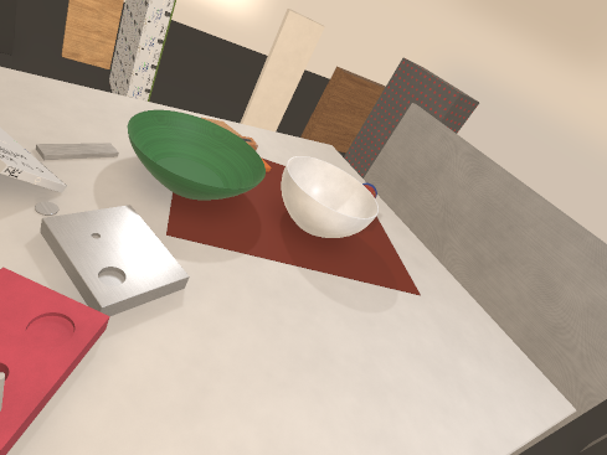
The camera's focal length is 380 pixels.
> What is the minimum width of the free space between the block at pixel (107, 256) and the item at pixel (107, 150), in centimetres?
13.3 cm
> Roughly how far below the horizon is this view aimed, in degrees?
30°
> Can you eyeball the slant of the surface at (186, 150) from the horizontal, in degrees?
41°
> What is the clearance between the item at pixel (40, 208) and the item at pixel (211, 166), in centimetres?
11.8 cm
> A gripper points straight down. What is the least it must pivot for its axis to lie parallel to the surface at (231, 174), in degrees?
47°
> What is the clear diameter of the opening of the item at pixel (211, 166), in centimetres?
21.5 cm
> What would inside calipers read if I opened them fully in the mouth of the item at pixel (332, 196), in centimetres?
17.2 cm
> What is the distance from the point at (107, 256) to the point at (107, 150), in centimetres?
24.0 cm
